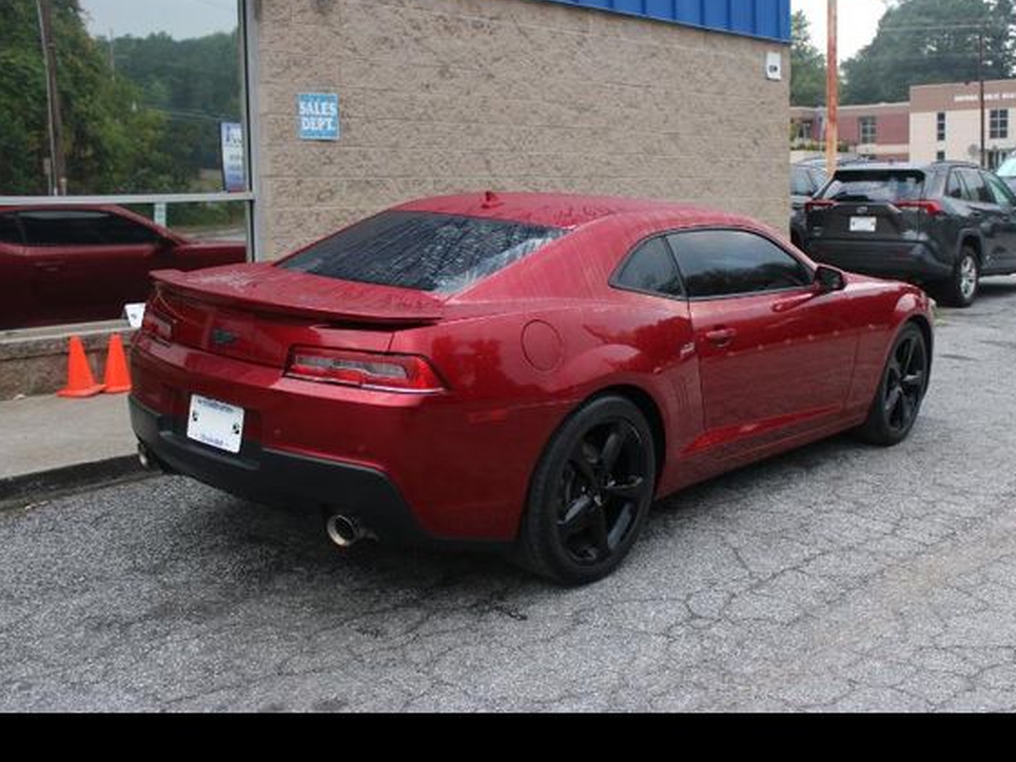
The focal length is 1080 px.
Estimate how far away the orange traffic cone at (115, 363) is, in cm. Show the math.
Endpoints: (116, 333), (116, 393)
Real size ≈ 38.7 cm
Size in pixels = 393 − 333 = 60 px
Depth = focal length × real size ÷ size in pixels = 1080 × 38.7 ÷ 60 = 696.6 cm
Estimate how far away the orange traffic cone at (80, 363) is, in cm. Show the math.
Endpoints: (77, 336), (77, 398)
Real size ≈ 39.7 cm
Size in pixels = 398 − 336 = 62 px
Depth = focal length × real size ÷ size in pixels = 1080 × 39.7 ÷ 62 = 691.5 cm
